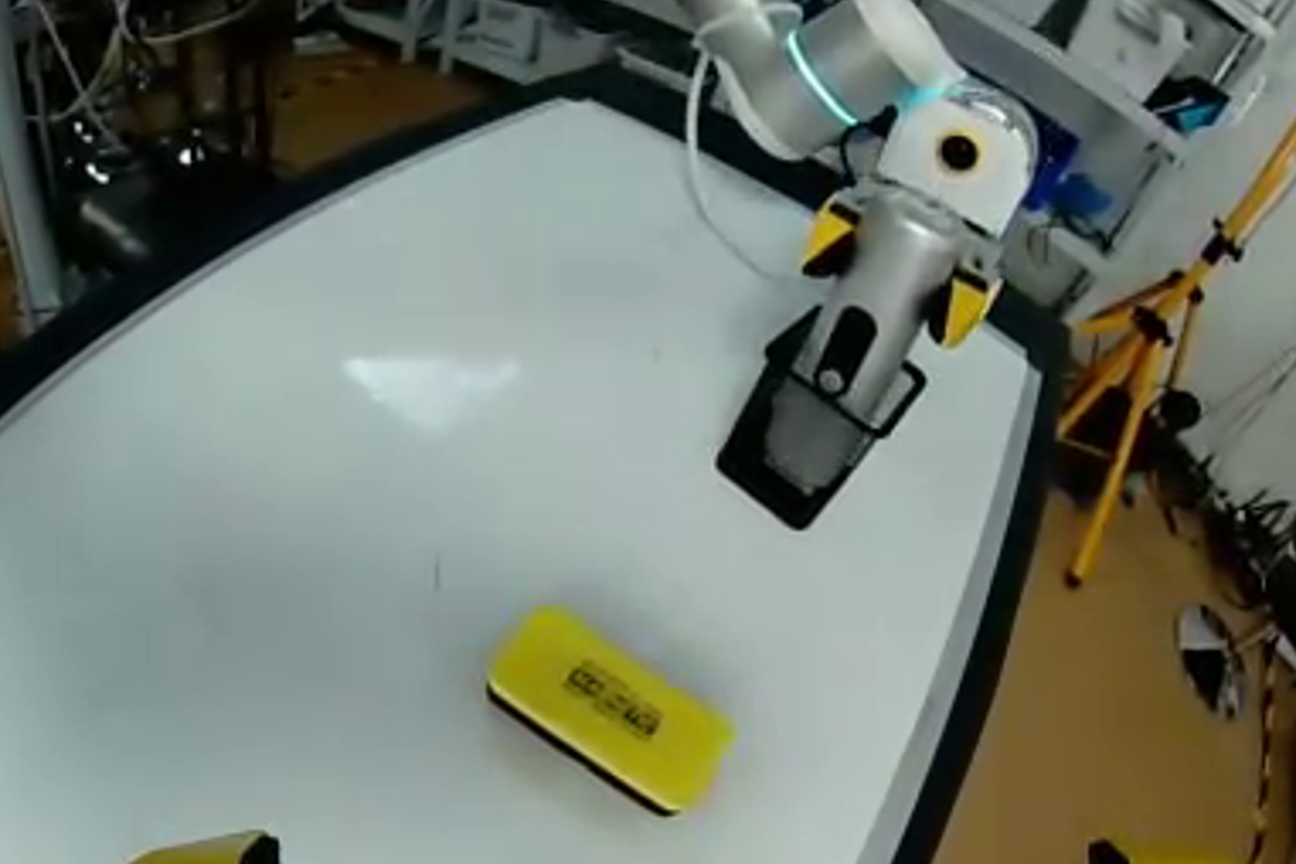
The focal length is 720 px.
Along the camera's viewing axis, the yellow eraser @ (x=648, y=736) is 31 centimeters out.
